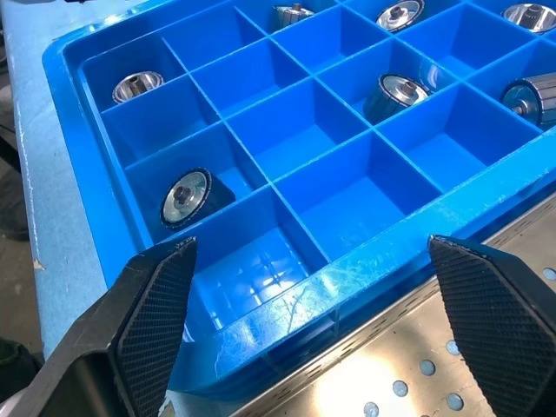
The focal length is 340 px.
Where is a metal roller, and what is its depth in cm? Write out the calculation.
Location: (396, 93)
Edge pixels: (363, 107), (414, 81)
Span in the image = √((414 − 363)² + (107 − 81)²) = 57 px
Actual span ≈ 3.1 cm
Distance = focal length × actual span / span in the image = 340 × 3.1 / 57 = 18.5 cm
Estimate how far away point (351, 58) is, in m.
0.196
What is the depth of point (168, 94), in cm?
21.0
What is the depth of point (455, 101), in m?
0.183
